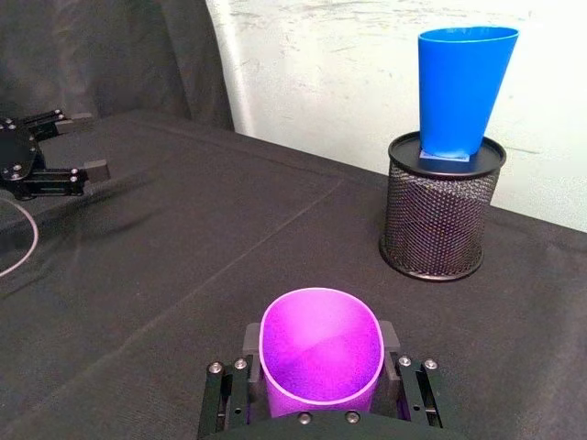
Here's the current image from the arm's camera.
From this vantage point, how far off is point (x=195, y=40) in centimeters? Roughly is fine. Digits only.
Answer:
83
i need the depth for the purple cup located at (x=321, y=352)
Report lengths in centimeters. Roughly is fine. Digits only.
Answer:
17
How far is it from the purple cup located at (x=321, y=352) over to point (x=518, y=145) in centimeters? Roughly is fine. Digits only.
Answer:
56
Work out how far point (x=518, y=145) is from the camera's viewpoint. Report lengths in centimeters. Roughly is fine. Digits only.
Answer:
57
